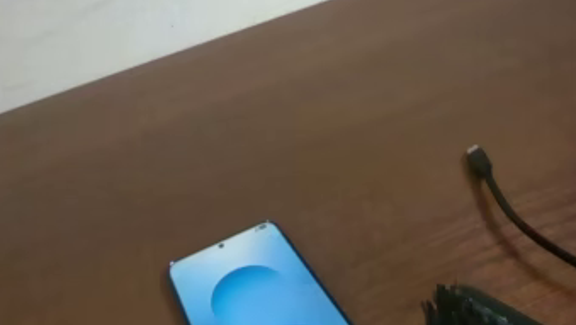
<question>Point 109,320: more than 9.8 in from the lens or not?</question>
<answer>Yes.</answer>
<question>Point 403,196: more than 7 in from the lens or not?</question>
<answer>Yes.</answer>
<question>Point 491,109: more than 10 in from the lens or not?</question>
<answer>Yes.</answer>
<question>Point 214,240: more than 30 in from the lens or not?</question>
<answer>No.</answer>
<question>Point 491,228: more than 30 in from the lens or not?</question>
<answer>No.</answer>
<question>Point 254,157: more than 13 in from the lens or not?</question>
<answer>Yes.</answer>
